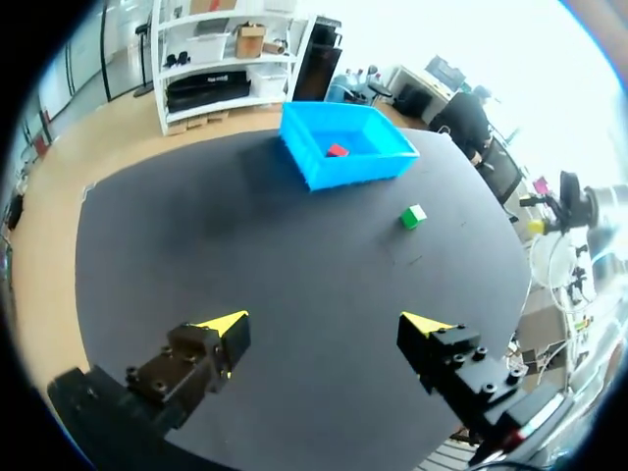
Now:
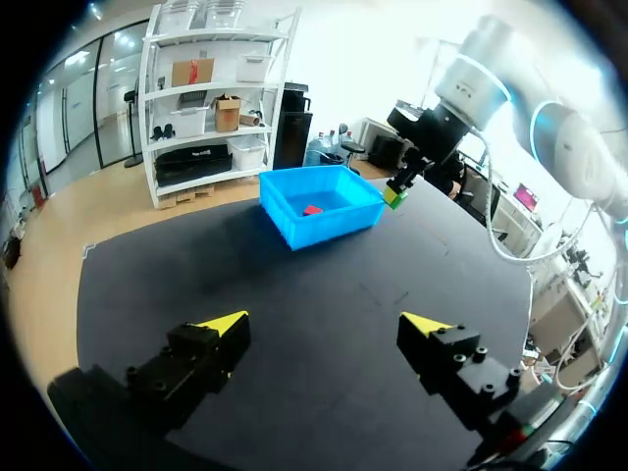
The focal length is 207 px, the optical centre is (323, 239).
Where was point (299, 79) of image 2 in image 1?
[333, 15]
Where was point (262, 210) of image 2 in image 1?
[281, 142]
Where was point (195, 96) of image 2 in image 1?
[216, 23]
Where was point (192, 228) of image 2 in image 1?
[203, 159]
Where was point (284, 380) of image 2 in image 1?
[290, 334]
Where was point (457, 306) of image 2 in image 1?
[463, 282]
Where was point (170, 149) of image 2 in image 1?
[183, 76]
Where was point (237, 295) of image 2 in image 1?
[248, 241]
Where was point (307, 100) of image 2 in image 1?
[339, 36]
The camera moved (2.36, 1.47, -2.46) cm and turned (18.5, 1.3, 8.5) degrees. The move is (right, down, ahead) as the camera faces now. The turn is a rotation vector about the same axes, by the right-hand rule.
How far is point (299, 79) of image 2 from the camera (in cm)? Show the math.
In image 1: (333, 15)
Lens distortion: too large to triangulate
Depth ≈ 163.3 cm
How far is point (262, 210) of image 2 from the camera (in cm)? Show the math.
In image 1: (281, 142)
Lens distortion: too large to triangulate
Depth ≈ 41.3 cm
